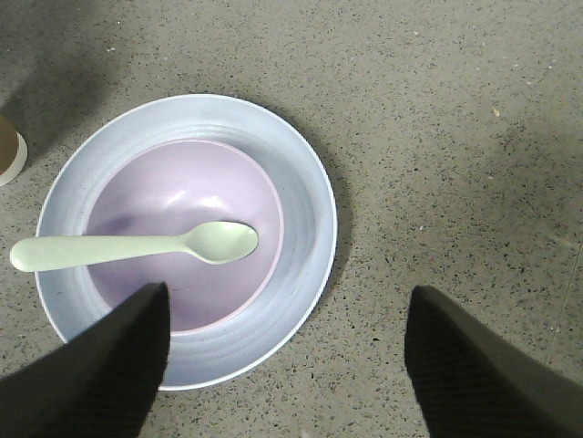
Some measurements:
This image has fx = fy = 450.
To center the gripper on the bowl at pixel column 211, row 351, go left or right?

Left

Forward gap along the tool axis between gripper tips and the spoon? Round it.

20 cm

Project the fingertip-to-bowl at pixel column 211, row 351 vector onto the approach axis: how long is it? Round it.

16 cm

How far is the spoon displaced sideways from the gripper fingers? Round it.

Left by 5 cm

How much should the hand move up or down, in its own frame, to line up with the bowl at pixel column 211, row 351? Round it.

Down by 14 cm

